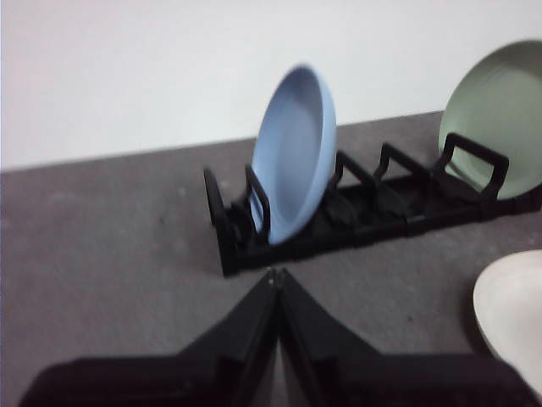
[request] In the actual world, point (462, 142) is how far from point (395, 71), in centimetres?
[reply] 35.0 centimetres
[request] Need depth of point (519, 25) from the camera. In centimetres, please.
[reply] 81.8 centimetres
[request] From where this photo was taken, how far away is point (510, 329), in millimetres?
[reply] 322 millimetres
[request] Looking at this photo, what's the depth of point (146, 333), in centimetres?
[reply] 34.6 centimetres
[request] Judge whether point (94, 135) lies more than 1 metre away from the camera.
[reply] no
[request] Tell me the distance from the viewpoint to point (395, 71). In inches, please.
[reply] 31.5 inches
